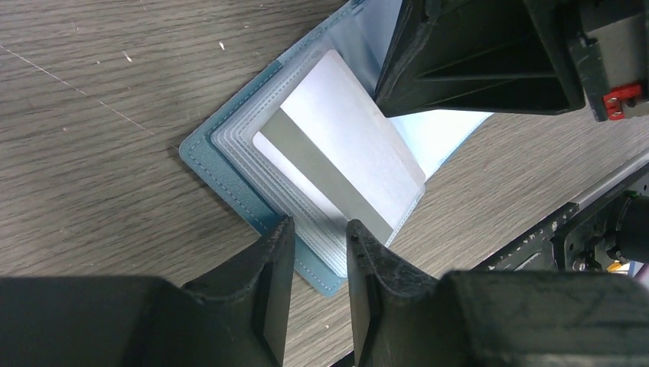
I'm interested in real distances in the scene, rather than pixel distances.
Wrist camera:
How long would a straight line from point (324,135) to point (537,20) be?

8.3 cm

which is deeper point (229,45) or point (537,20)

point (229,45)

Can you tell how far point (324,135) is from the camera?

14.0 cm

Could you tell me how far apart point (504,190) and point (210,110) really are?

20.8 cm

Distance from point (585,177) to point (229,45)?

32.2 cm

